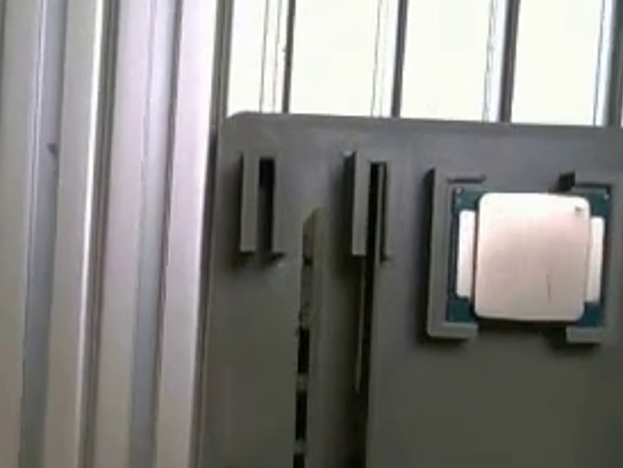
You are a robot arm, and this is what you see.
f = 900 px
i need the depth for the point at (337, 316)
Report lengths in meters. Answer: 0.315 m
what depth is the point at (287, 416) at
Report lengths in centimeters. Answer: 31.0 cm
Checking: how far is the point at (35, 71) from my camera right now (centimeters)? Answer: 31.9 cm
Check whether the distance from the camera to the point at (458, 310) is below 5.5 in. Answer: no
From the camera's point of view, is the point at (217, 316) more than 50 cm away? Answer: no
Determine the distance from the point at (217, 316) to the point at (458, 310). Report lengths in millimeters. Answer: 83 mm
